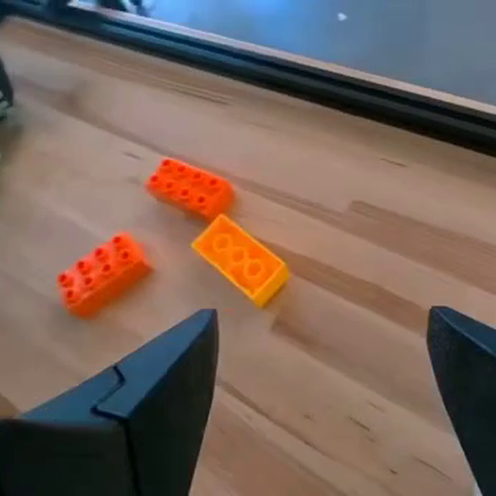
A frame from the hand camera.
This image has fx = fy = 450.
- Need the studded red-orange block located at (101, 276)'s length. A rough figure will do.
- About 7 cm.
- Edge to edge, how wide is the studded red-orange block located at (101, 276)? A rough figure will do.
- About 4 cm.
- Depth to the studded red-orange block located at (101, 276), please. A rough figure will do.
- About 33 cm.
